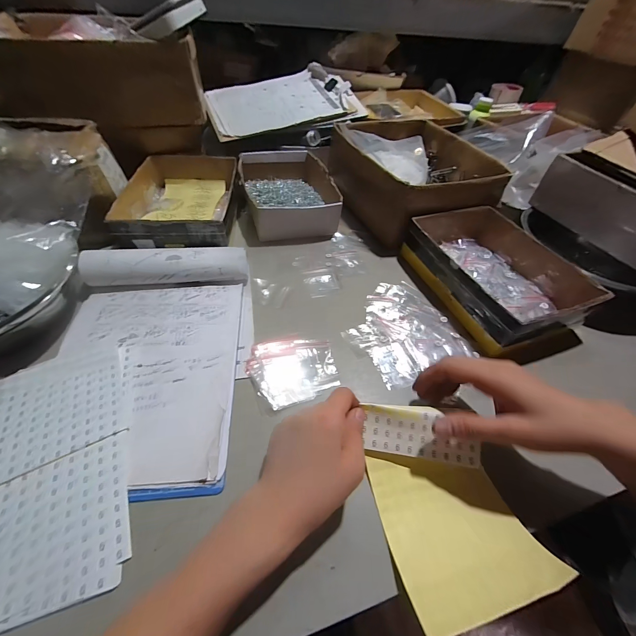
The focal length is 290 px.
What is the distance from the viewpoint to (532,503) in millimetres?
347

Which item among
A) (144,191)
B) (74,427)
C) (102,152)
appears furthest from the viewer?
(144,191)

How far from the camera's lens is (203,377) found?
1.113 feet

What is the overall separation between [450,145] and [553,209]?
0.26 m

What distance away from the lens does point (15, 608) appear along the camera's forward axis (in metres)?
0.21

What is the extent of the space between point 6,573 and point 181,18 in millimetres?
727

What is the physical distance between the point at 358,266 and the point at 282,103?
48.5 centimetres

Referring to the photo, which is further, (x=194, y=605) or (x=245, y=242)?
(x=245, y=242)

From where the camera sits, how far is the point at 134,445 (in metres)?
0.28

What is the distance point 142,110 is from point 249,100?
0.26 m

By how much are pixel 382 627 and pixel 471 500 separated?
7.15 inches

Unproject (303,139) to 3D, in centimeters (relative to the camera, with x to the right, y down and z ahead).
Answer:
(-3.3, -40.9, 65.6)

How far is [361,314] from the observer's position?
435 millimetres

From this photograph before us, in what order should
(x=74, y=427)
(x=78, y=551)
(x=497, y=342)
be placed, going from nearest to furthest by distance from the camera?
(x=78, y=551) → (x=74, y=427) → (x=497, y=342)

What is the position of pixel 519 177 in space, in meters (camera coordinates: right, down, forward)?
(0.433, -0.301, 0.614)

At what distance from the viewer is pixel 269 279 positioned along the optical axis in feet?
1.49

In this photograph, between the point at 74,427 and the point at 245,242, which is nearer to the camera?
the point at 74,427

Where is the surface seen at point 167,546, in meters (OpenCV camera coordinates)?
(-0.128, 0.194, 0.243)

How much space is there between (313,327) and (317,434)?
19.2 centimetres

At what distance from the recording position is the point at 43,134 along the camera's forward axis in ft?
1.27

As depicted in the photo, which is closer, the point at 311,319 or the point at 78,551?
the point at 78,551

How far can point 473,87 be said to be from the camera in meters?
1.25

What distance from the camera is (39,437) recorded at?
0.917ft
